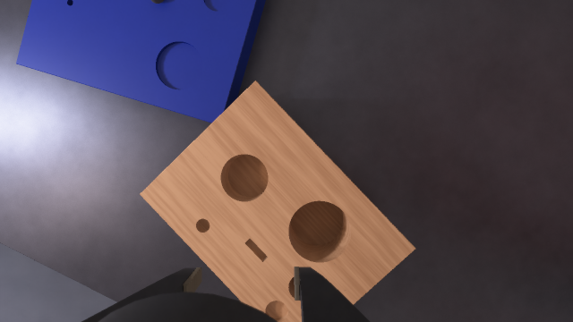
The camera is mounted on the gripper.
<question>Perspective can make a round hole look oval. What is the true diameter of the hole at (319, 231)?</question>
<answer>roughly 5.1 centimetres</answer>
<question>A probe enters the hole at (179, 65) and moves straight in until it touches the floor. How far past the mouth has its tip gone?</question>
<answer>roughly 0.4 centimetres</answer>
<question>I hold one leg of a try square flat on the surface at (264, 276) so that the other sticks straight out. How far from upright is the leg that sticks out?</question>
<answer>roughly 0 deg</answer>
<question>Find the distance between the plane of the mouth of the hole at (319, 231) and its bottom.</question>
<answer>roughly 4.6 centimetres</answer>
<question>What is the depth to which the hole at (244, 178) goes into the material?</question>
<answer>roughly 2.6 centimetres</answer>
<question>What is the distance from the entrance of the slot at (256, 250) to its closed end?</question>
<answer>roughly 0.6 centimetres</answer>
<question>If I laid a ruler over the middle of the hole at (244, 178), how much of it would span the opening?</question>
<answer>roughly 4.0 centimetres</answer>
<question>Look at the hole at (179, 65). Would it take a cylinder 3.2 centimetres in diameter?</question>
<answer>yes</answer>
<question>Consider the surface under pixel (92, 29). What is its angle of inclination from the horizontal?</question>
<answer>roughly 0 deg</answer>
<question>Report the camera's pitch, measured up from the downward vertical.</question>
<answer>roughly 3 deg</answer>
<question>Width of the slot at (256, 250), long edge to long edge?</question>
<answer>roughly 0.6 centimetres</answer>
